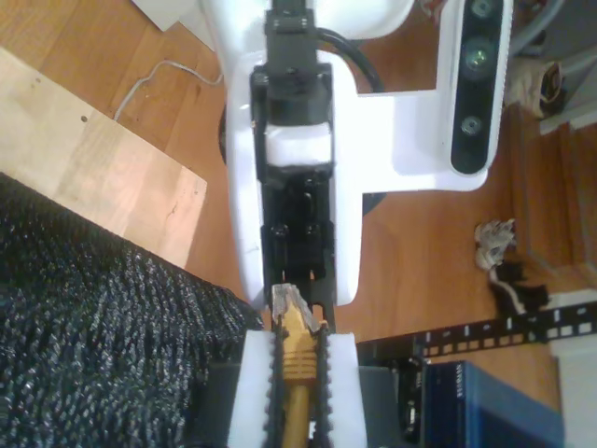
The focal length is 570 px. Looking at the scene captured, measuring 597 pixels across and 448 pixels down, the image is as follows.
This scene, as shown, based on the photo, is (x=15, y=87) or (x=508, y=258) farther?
(x=508, y=258)

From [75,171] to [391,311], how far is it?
5.890ft

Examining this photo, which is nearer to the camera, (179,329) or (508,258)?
(179,329)

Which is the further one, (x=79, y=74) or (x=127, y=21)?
(x=127, y=21)

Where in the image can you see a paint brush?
[284,301]

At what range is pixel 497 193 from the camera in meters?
3.290

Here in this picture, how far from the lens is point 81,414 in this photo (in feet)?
1.603

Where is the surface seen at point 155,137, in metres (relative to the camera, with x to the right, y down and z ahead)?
(-0.473, -0.266, 1.796)

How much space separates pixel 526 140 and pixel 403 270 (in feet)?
4.557

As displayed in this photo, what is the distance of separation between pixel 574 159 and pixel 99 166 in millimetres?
3164

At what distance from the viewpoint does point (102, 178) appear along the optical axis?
68.1 centimetres

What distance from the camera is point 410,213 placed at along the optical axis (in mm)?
2606

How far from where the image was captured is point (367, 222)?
2.343 metres

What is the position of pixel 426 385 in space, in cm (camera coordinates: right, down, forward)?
(12.1, 16.3, 56.9)

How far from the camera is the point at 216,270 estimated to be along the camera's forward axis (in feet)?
5.986

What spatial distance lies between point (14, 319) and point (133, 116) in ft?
4.542

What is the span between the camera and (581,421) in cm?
294.6

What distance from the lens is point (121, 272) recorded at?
21.83 inches
